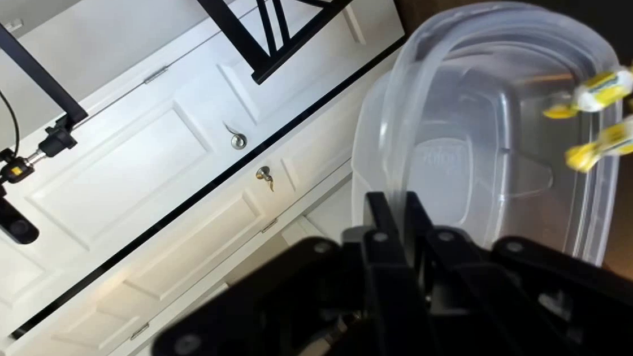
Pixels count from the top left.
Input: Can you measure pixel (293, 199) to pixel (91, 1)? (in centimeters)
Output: 126
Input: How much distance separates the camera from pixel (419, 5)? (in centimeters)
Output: 187
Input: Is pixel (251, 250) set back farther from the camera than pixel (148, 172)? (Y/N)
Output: Y
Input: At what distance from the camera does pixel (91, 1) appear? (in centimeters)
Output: 132
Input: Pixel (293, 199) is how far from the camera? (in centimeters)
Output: 221
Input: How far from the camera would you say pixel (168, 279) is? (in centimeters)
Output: 205
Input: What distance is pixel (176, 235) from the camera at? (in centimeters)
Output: 194
